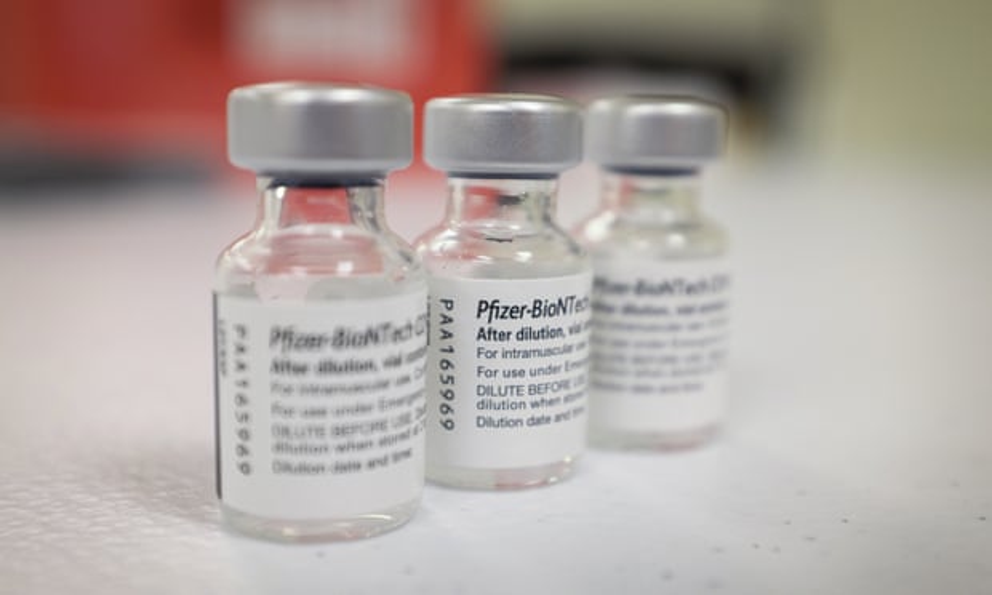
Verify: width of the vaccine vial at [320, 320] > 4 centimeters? nope
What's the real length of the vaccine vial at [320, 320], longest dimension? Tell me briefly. End to end, the vaccine vial at [320, 320] spans about 4 centimeters.
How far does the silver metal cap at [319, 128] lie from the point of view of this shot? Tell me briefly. The camera is separated from the silver metal cap at [319, 128] by 12 centimeters.
